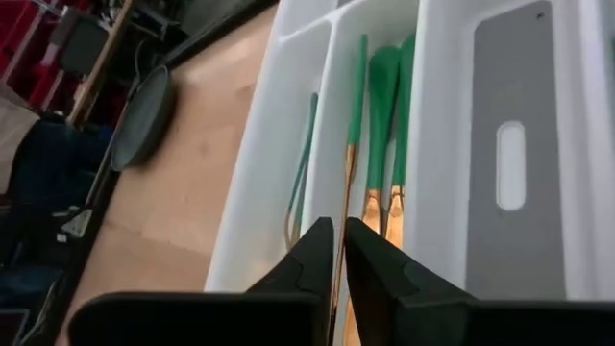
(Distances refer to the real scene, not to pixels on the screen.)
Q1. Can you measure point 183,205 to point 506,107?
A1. 33.1 centimeters

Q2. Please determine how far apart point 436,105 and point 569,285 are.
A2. 8.9 centimeters

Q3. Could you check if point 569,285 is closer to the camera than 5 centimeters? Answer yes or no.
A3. no

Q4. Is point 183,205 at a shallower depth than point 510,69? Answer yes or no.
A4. no

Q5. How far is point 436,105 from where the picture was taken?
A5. 14.9 centimeters

